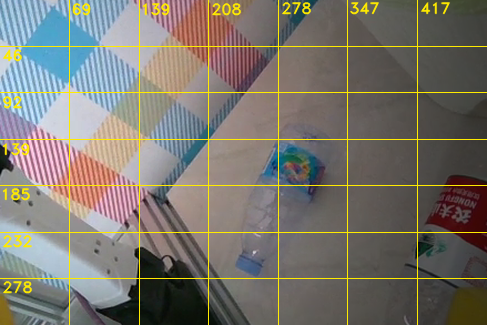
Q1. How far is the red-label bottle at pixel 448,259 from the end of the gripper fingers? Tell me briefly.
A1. Something like 12.5 inches.

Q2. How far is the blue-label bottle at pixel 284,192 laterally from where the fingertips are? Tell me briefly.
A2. Something like 2.9 inches to the right.

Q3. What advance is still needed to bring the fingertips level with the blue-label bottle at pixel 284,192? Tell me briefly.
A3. Close to 15.1 inches.

